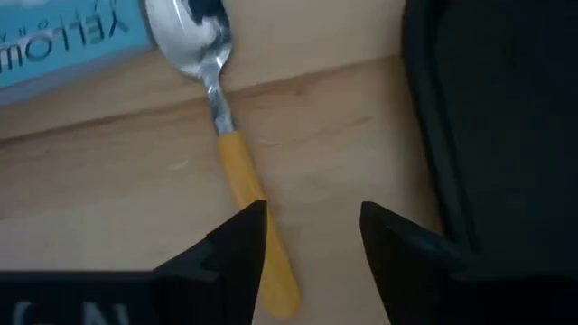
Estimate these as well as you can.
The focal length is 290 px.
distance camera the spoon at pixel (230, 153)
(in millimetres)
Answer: 146 millimetres
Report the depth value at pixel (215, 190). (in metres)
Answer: 0.150 metres
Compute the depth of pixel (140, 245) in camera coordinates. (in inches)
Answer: 6.0 inches
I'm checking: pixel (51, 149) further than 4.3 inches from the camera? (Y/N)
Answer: Y
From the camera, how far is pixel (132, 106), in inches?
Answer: 6.1 inches
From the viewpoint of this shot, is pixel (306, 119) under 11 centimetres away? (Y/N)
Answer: N
